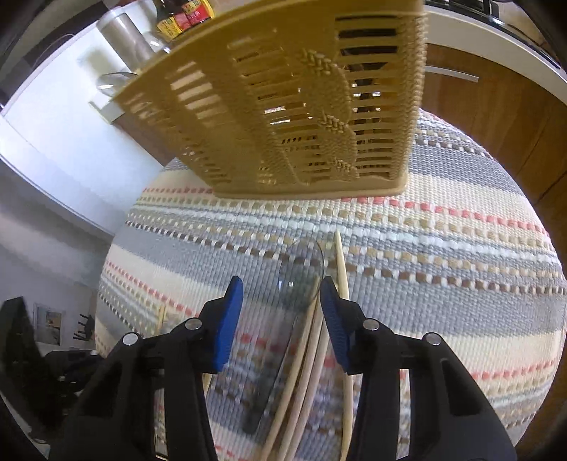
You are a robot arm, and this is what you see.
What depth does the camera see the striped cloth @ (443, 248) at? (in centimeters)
12.7 centimeters

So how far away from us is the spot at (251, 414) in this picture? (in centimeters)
12.6 centimeters

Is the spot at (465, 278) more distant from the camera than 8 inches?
no

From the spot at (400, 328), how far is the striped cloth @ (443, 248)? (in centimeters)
6.5 centimeters

